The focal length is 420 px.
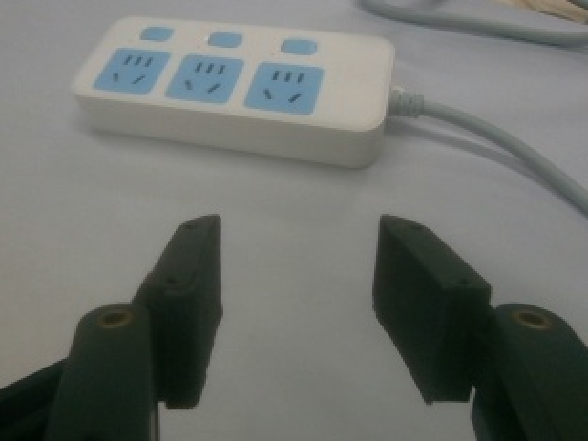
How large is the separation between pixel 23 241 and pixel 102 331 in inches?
6.76

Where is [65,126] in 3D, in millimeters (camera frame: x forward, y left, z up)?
(237, 136, 56)

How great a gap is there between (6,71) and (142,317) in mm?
287

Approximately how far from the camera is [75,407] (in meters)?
0.049

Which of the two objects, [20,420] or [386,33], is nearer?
[20,420]

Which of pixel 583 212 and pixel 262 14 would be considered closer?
pixel 583 212

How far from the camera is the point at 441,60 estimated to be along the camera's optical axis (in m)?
0.258

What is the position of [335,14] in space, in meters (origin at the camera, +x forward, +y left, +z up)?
(0.284, -0.027, 0.141)

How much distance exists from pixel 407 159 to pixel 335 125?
49mm

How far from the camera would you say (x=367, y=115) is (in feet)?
0.641

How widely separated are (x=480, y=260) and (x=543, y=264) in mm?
26

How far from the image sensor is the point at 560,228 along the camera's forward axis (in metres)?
0.197

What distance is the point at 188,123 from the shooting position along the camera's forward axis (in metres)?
0.210

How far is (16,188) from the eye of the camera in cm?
21.5

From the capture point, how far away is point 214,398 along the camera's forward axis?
0.160m

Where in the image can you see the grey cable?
(535, 161)

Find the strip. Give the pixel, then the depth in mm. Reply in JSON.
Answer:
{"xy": [241, 92], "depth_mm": 206}

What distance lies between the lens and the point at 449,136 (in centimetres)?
22.6

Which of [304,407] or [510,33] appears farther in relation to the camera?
[510,33]
